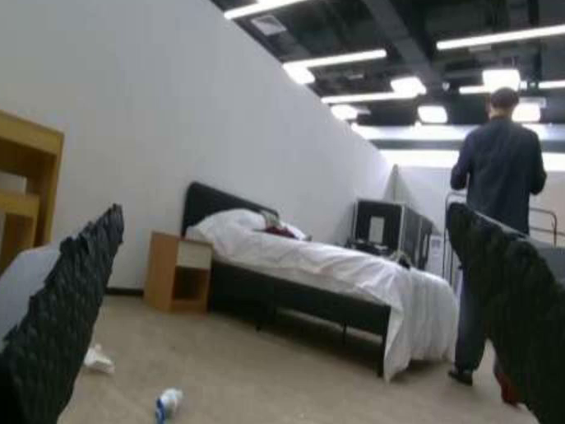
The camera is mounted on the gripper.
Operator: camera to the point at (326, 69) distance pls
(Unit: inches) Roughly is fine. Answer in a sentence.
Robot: The point at (326, 69) sits 322 in from the camera.
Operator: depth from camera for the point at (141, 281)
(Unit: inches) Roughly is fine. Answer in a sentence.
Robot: Seen from the camera, the point at (141, 281) lies at a depth of 127 in.
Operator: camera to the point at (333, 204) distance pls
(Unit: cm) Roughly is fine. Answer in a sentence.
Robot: In this image, the depth of the point at (333, 204) is roughly 576 cm.
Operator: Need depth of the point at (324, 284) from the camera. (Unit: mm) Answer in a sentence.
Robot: From the lens, the point at (324, 284) is about 2709 mm away.
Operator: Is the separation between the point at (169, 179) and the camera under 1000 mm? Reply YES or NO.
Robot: NO
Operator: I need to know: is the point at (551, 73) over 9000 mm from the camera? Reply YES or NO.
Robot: NO
